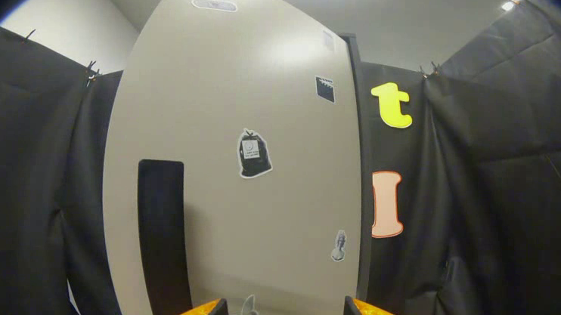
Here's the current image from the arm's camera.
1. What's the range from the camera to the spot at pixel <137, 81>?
It's about 162 mm away.
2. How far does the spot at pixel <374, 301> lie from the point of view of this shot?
Its depth is about 799 mm.
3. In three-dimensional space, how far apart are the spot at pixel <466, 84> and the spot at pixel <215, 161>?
About 1045 mm, straight-line.
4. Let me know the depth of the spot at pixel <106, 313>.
584 mm from the camera.
